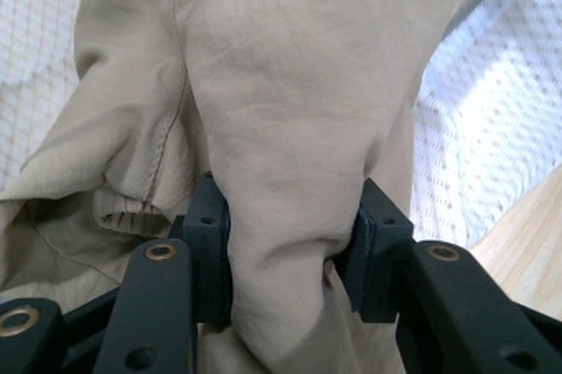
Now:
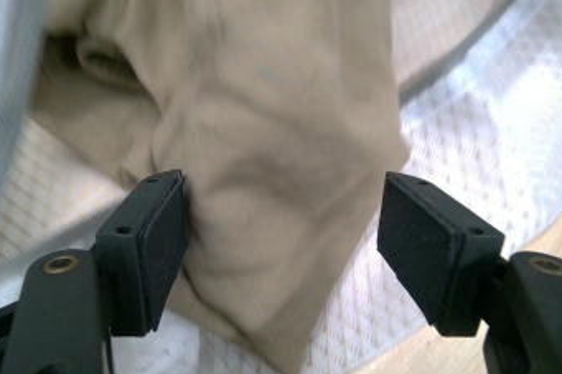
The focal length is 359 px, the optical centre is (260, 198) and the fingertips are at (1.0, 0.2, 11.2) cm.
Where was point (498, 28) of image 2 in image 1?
[466, 26]
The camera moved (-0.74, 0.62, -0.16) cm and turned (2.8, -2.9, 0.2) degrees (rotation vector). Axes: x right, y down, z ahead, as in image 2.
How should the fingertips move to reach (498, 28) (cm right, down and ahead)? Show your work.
Same point in image 1: (466, 26)
Lens distortion: small
Without the rotation = (466, 26) rotated by (-2.8, 2.9, -0.2) degrees = (485, 41)
Parallax in x = 485 - 498 = -13 px
Pixels from centre = 485 - 260 = 225 px
Depth = (focal length × move right - pixels from centre × move ahead) / parallax = (359 × (-0.74) - 225 × (-0.16)) / (-13) = (-265.66 - (-36)) / (-13) = -229.66 / (-13) = 17.7 cm
Right of the camera ≈ 11.9 cm
Down from the camera ≈ -8.5 cm
Offset = (right, down, depth) - fingertips = (11.9, -8.5, 17.7) - (1.0, 0.2, 11.2) = (10.9, -8.7, 6.5) cm
Between the fingers? no
